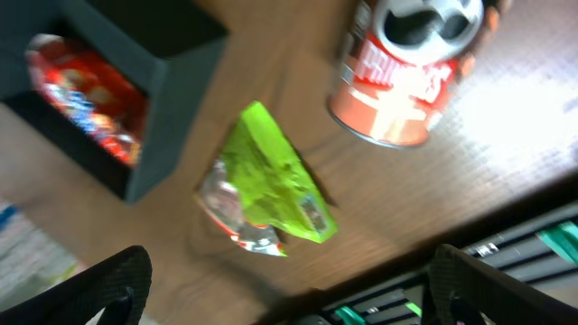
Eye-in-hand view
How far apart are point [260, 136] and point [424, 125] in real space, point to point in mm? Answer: 148
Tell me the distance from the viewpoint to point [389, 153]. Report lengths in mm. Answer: 235
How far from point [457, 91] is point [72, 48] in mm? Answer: 344
